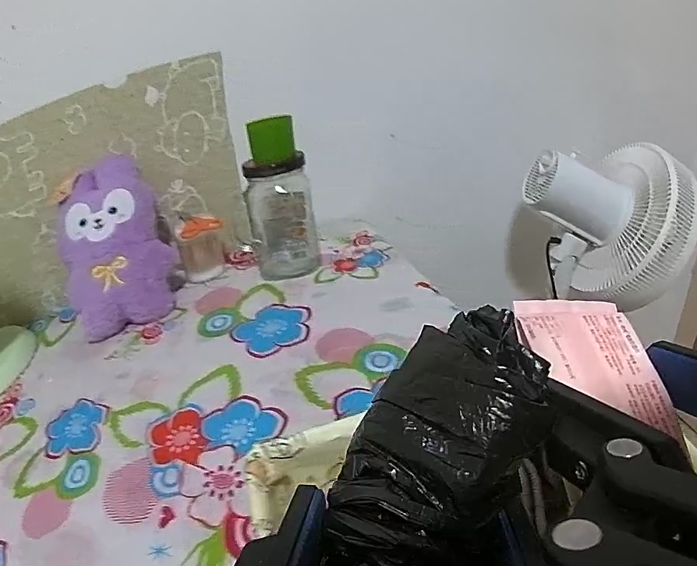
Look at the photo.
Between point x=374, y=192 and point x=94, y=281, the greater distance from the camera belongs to point x=374, y=192.
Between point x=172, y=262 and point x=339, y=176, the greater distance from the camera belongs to point x=339, y=176.
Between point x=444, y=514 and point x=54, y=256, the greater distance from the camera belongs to point x=54, y=256.
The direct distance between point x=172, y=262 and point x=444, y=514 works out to 52.9 cm.
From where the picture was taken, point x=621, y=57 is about 74.1 cm away.
